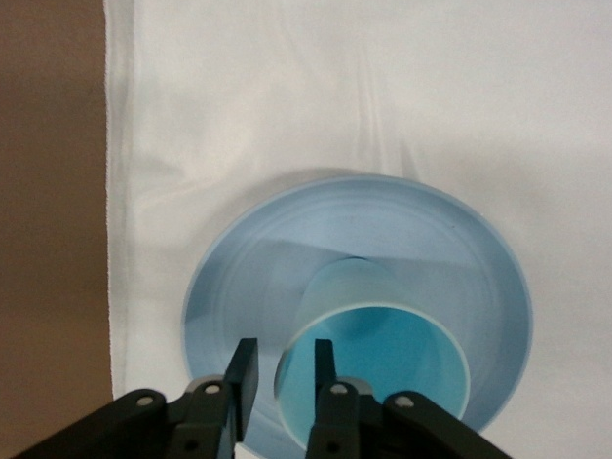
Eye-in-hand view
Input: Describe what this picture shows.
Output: A black robot gripper is reaching toward a light blue cup on a blue plate, which rests on a white cloth over a brown surface.
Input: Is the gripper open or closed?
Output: The gripper is open.
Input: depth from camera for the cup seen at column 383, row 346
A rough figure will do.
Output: 22 centimeters
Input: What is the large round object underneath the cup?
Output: It is a blue plate.
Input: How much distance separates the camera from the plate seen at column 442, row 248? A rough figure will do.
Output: 21 centimeters
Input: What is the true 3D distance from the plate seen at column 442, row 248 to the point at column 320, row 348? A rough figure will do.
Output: 10 centimeters
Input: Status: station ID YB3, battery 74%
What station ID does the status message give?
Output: YB3
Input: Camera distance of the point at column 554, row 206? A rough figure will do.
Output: 21 centimeters
